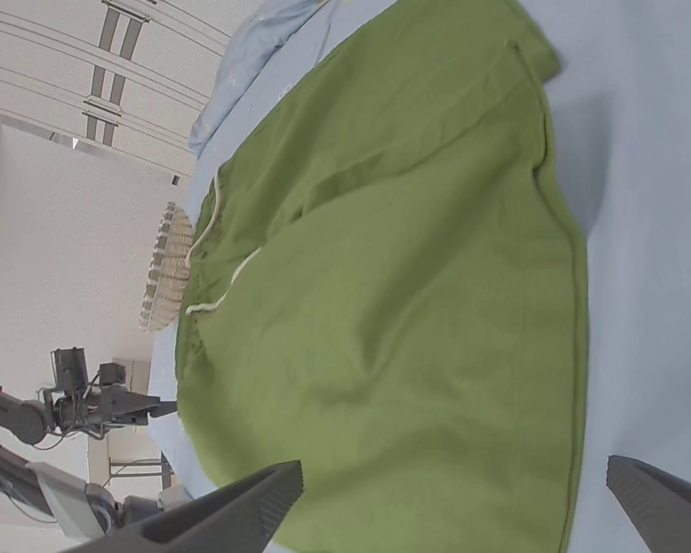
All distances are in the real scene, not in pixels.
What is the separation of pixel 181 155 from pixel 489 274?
7.546 ft

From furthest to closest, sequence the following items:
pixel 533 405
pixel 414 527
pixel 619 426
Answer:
pixel 414 527, pixel 533 405, pixel 619 426

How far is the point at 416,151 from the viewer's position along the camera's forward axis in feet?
0.58

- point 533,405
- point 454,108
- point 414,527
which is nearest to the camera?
point 533,405

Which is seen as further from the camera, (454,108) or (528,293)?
(454,108)

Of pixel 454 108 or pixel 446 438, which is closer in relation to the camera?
pixel 446 438

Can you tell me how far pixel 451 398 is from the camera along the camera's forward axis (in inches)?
4.95

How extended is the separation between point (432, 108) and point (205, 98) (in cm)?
174.1

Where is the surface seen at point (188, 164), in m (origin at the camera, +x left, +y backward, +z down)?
(1.053, -2.078, -0.723)

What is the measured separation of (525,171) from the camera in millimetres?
109

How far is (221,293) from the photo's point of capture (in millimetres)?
410

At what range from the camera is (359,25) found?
35.8 cm

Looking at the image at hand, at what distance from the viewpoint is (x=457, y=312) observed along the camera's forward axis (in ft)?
0.45

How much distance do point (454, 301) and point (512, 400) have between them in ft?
0.17

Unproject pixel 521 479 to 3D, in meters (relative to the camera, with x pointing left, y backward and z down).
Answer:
(-0.059, -0.089, 0.074)

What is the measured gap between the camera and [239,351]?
31.5 centimetres

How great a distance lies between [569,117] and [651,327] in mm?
99

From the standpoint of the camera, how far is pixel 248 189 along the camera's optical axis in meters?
0.37

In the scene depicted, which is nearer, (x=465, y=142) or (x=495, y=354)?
(x=495, y=354)

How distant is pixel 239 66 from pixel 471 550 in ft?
3.49

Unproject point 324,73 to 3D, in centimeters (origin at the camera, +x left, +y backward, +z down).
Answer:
(3.1, -30.6, -20.3)

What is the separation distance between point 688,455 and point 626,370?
0.114ft

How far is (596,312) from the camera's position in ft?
0.28
